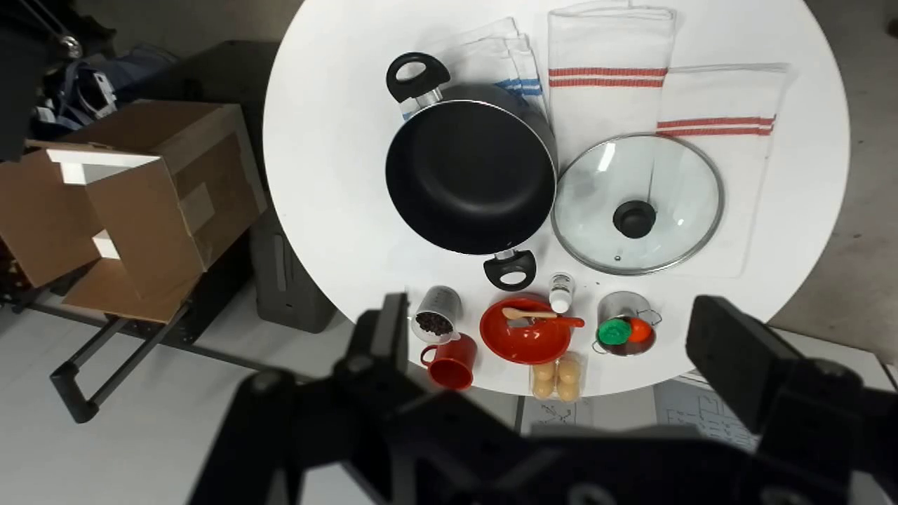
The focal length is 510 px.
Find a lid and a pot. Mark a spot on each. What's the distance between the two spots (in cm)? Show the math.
Lid: pixel (637, 211), depth ~ 74.4 cm
Pot: pixel (472, 160), depth ~ 81.8 cm
Gap in the image plane ~ 25.1 cm
Depth gap = 81.8 - 74.4 = 7.4 cm
Total distance = sqrt(gap in the image plane**2 + depth gap**2) = sqrt(25.1**2 + 7.4**2) = 26.2 cm
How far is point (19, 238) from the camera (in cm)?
102.3
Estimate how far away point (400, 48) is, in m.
0.744
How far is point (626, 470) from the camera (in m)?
0.087
